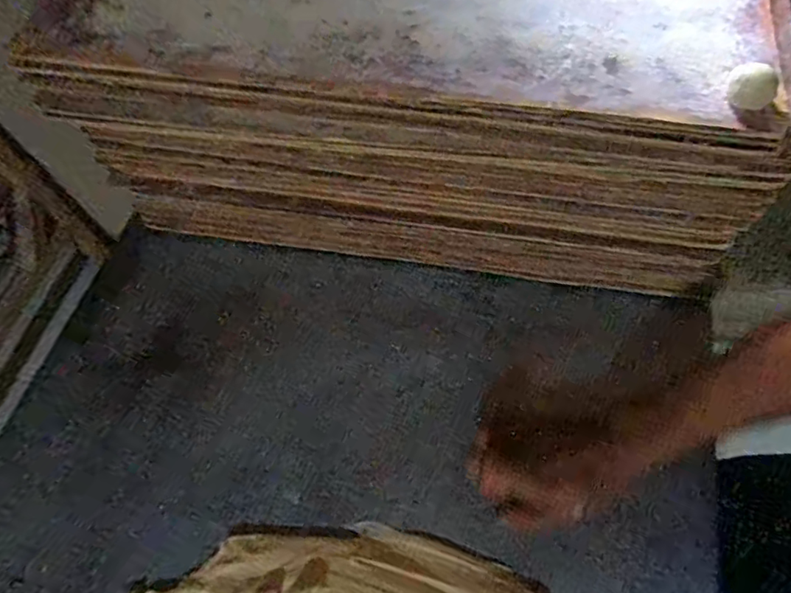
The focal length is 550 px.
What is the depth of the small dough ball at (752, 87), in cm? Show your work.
Edge pixels: (726, 87), (779, 87)
Actual size ~ 3.6 cm
Apparent size = 779 - 726 = 53 px
Distance = focal length * actual size / apparent size = 550 * 3.6 / 53 = 37.4 cm
